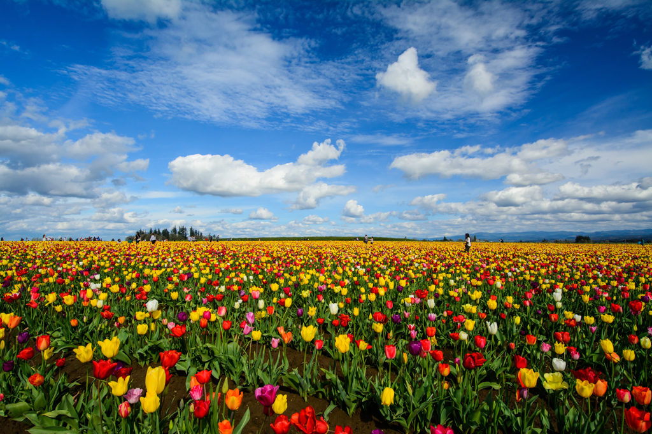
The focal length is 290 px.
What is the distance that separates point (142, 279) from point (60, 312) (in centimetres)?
272

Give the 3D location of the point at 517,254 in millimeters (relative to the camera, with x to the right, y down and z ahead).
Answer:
(11318, 2196, 17312)

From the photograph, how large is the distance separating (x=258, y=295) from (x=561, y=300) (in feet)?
21.3

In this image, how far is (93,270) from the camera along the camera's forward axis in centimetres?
876

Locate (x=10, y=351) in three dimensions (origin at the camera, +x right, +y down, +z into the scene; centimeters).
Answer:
(-380, 162, 354)

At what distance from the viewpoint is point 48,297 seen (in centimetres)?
449

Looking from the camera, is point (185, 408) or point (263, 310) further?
point (263, 310)

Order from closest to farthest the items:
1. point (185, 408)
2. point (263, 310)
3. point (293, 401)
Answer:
1. point (185, 408)
2. point (293, 401)
3. point (263, 310)

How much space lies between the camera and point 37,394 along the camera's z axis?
113 inches

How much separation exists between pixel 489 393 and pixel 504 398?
0.90m

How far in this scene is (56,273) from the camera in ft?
22.5

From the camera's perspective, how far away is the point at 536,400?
126 inches

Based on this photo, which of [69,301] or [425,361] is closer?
[425,361]

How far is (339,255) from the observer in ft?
46.7

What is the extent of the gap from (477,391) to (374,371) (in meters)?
1.20

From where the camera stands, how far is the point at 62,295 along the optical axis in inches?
240

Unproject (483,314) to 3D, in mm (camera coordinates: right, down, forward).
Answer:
(2141, 1328, 3990)

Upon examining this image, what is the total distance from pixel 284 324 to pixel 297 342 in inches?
19.8

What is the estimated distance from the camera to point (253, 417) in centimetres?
291

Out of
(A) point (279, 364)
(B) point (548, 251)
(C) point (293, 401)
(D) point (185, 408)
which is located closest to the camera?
(D) point (185, 408)

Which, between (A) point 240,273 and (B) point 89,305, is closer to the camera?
(B) point 89,305

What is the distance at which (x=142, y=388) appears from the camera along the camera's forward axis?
3295 mm

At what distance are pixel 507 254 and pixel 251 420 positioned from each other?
712 inches
